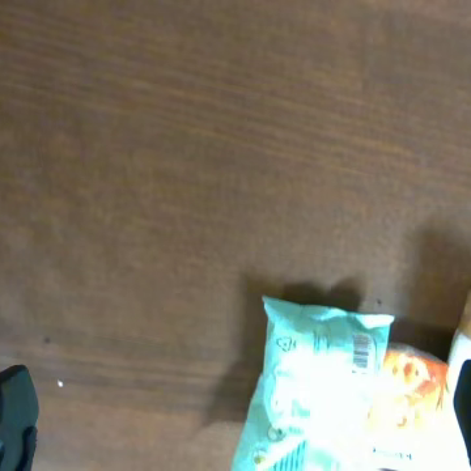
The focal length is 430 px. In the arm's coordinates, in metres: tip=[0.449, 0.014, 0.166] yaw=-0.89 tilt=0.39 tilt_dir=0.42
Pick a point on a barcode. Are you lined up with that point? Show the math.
Barcode: at (361, 342)
Going straight down, the gripper lands at: (217, 268)
Gap right in the image ~ 0.085 m
Gap up in the image ~ -0.041 m
Image right, in the arm's axes = (cos(yaw), sin(yaw)) = (cos(-0.89), sin(-0.89)) = (0.629, -0.777)
Image up, in the arm's axes = (-sin(yaw), cos(yaw)) = (0.777, 0.629)
Move = gap right * image right + gap up * image up = 0.085 * (0.629, -0.777) + (-0.041) * (0.777, 0.629) = (0.022, -0.092) m
Goal = tip + move = (0.449, 0.014) + (0.022, -0.092) = (0.471, -0.078) m
Length of the move = sqrt(0.022**2 + (-0.092)**2) = 0.095 m
Lined up (within 0.02 m)? 0.095 >= 0.02, so no
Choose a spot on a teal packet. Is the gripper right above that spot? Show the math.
Teal packet: at (306, 433)
Going straight down, the gripper lands at: (217, 268)
Gap right in the image ~ 0.052 m
Gap up in the image ~ -0.093 m
Image right, in the arm's axes = (cos(yaw), sin(yaw)) = (cos(-0.89), sin(-0.89)) = (0.629, -0.777)
Image up, in the arm's axes = (-sin(yaw), cos(yaw)) = (0.777, 0.629)
Move = gap right * image right + gap up * image up = 0.052 * (0.629, -0.777) + (-0.093) * (0.777, 0.629) = (-0.040, -0.099) m
Goal = tip + move = (0.449, 0.014) + (-0.040, -0.099) = (0.409, -0.085) m
Length of the move = sqrt((-0.040)**2 + (-0.099)**2) = 0.107 m
Lined up (within 0.02 m)? 0.107 >= 0.02, so no
